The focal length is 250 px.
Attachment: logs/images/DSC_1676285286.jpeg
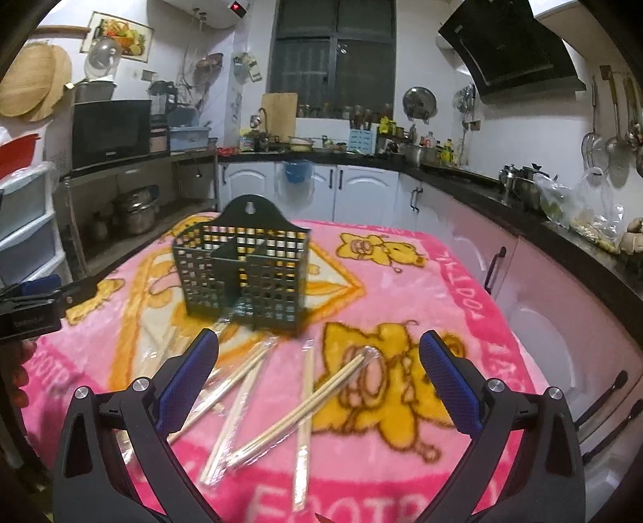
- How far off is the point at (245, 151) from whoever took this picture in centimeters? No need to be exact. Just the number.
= 157
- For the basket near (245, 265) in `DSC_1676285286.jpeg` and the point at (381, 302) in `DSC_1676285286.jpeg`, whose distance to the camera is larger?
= point at (381, 302) in `DSC_1676285286.jpeg`
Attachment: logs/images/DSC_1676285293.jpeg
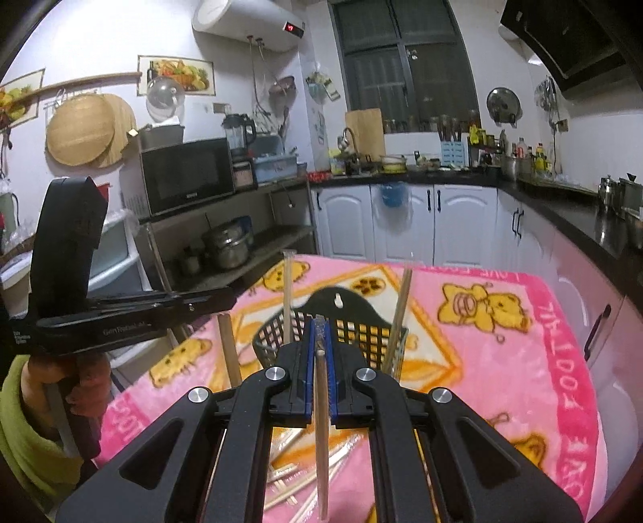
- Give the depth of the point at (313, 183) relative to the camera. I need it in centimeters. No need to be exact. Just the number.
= 166
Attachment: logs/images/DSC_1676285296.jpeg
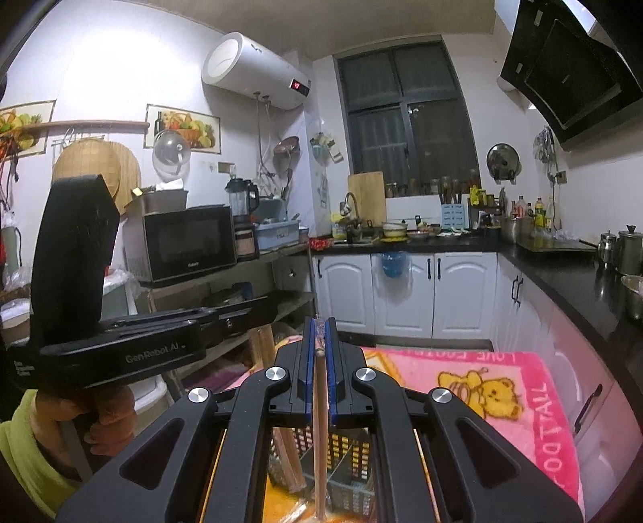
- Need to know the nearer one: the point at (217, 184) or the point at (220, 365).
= point at (220, 365)
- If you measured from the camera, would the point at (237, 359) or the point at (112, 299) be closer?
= point at (112, 299)
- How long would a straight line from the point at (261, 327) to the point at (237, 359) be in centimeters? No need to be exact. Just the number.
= 121
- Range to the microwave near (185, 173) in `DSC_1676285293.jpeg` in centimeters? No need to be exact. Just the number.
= 83
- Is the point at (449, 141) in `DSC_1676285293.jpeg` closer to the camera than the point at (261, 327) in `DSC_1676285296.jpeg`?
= No
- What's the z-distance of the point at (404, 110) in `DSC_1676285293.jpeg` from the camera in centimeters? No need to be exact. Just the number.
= 173
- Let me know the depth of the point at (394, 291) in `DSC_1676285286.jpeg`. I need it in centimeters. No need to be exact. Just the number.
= 42
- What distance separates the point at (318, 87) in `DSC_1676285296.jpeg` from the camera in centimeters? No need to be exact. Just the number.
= 200
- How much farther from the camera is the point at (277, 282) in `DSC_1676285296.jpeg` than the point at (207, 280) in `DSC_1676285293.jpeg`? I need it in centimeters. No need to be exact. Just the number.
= 84
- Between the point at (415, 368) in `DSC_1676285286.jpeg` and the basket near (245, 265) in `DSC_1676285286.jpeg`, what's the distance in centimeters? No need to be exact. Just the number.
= 24
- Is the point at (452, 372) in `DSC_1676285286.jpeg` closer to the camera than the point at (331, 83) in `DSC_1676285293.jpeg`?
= Yes
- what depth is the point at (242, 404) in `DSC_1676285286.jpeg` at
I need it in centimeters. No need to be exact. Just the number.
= 21
